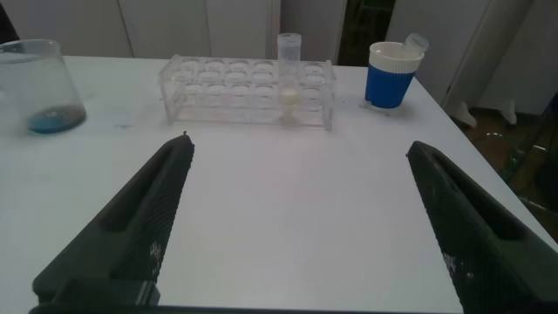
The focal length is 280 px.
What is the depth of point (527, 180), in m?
1.32
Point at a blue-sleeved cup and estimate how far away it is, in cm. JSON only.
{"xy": [394, 60], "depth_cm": 39.5}
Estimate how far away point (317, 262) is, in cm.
25.3
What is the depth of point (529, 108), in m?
1.74
